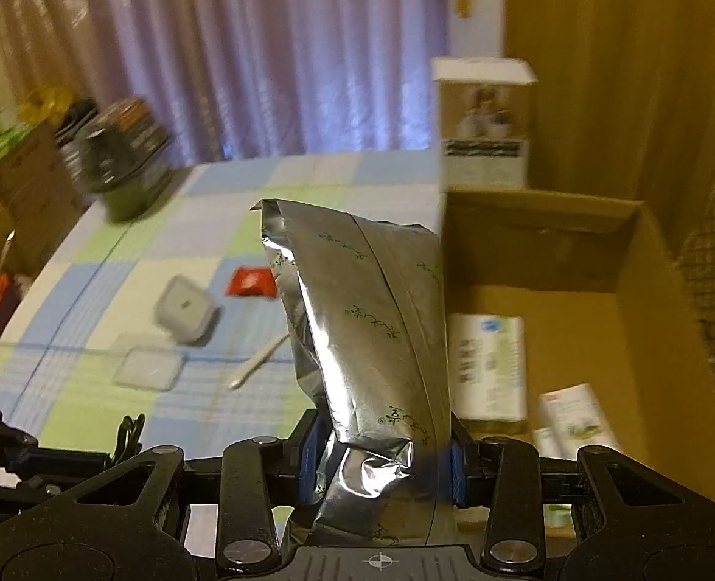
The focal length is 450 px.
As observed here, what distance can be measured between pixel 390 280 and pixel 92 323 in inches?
22.10

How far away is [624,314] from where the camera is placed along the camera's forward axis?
1.482 feet

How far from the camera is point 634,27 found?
0.573 meters

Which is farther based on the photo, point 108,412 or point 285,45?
point 285,45

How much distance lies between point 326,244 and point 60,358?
1.801ft

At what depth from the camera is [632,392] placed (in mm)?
389

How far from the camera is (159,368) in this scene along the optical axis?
1.581ft

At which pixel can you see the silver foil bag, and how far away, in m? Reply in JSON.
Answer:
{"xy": [369, 329], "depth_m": 0.115}

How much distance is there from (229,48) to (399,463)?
1664 mm

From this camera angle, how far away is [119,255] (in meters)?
0.653

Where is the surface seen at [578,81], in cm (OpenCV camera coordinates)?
(37.2, -36.2, 65.9)

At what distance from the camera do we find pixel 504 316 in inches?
18.98

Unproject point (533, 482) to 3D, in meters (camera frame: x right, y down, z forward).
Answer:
(0.032, 0.035, 0.075)

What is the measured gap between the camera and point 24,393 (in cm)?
46.7

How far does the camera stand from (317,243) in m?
0.127

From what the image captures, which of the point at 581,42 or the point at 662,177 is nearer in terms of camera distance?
the point at 581,42

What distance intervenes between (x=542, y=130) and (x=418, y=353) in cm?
75.4

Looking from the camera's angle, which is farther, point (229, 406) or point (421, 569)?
point (229, 406)
